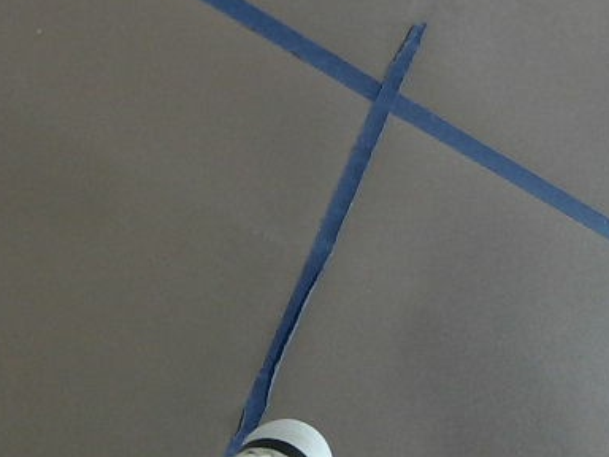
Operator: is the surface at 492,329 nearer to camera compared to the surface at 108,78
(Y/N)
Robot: N
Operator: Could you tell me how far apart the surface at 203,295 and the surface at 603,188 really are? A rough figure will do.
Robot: 23 centimetres
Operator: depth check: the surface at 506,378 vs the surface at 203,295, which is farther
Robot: the surface at 506,378
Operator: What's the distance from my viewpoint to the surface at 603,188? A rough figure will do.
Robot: 43 centimetres
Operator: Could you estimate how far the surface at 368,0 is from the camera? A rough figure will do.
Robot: 37 centimetres
